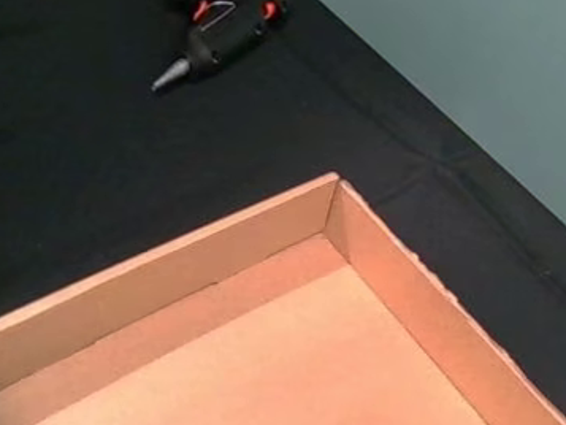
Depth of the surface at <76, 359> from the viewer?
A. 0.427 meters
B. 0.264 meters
B.
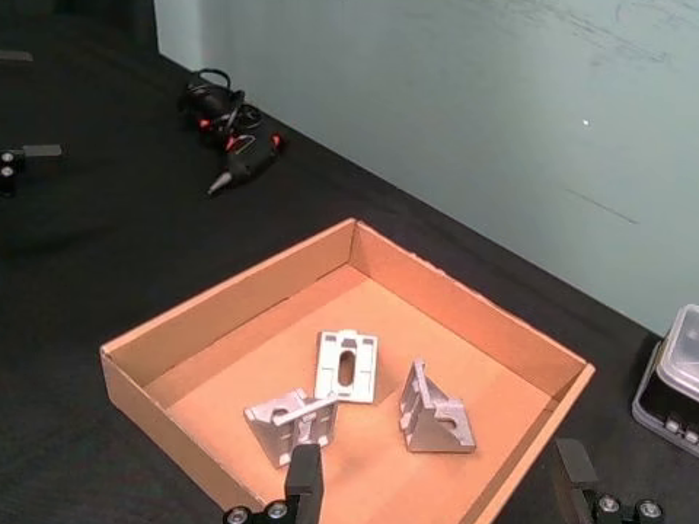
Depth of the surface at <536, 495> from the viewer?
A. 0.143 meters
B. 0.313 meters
B.
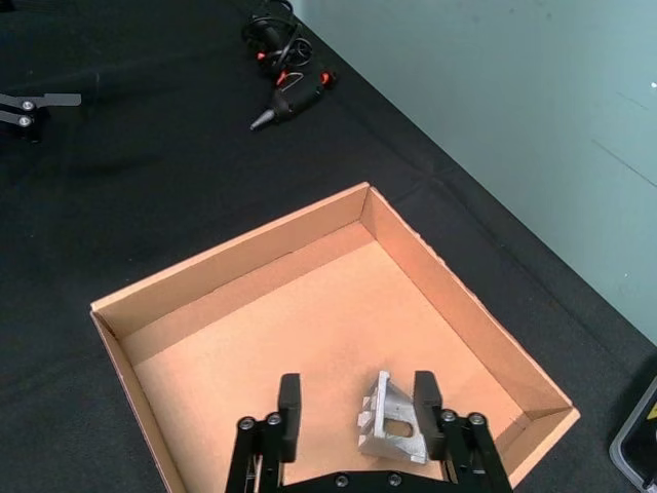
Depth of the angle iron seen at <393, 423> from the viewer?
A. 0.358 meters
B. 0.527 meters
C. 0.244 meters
C.
